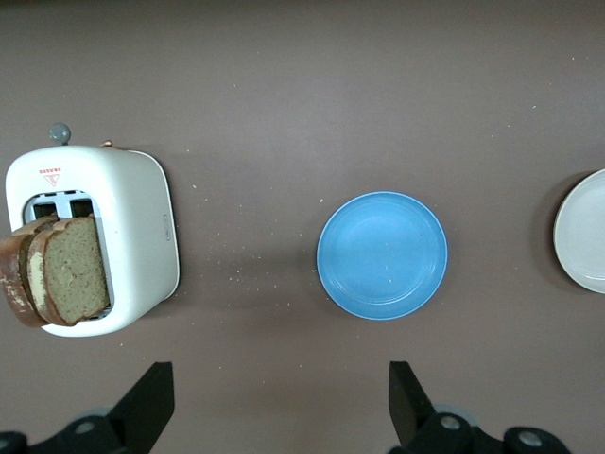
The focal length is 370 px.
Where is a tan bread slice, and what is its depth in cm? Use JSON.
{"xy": [68, 283], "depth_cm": 37.3}
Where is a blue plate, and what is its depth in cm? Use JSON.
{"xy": [383, 245], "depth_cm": 57.2}
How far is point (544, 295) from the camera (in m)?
0.589
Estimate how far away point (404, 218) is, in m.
0.565
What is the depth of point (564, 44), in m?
0.538
